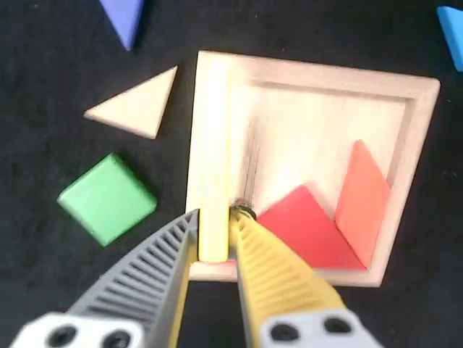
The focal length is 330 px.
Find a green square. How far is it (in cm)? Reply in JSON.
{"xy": [107, 196], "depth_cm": 17.2}
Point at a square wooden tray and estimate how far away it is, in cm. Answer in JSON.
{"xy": [318, 77], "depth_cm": 16.1}
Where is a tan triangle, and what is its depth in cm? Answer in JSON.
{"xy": [133, 109], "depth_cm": 16.0}
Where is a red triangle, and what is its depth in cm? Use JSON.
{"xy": [299, 233], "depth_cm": 18.5}
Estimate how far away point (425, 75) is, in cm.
16.5
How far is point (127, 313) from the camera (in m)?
0.079
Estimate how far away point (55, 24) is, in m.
0.150
